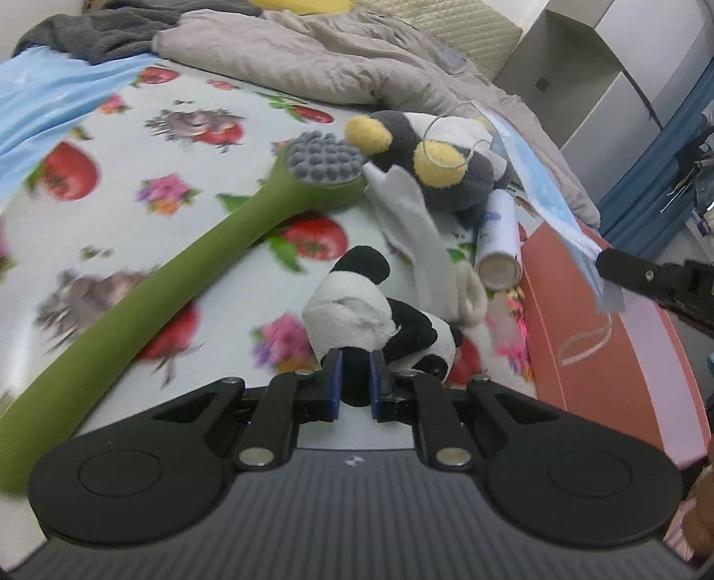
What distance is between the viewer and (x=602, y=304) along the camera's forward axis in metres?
0.163

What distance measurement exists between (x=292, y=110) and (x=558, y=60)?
2.188 m

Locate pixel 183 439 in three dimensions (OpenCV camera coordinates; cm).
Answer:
(-3.8, 3.5, 6.0)

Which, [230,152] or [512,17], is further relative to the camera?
[512,17]

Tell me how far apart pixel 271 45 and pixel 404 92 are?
0.890 ft

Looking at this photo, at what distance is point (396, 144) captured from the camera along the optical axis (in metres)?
0.373

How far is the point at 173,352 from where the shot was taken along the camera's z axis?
18.7 centimetres

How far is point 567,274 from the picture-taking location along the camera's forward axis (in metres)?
0.324

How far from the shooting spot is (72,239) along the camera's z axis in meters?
0.188

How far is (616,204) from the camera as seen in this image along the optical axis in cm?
189.7

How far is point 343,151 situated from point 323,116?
180 mm

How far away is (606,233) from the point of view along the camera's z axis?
199.4 cm

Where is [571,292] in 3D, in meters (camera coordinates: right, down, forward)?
(0.236, 0.015, 0.309)

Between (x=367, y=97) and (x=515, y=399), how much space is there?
57.5 cm

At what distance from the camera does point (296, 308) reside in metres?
0.254

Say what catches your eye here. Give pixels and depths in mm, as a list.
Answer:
- white sock [411, 224]: 338 mm
- mask [545, 187]: 193 mm
- orange box [580, 334]: 280 mm
- small panda plush [358, 303]: 162 mm
- grey penguin plush [446, 165]: 322 mm
- fruit-print bedsheet [111, 134]: 261 mm

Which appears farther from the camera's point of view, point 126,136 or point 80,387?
point 126,136

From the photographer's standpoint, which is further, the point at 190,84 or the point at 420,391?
the point at 190,84
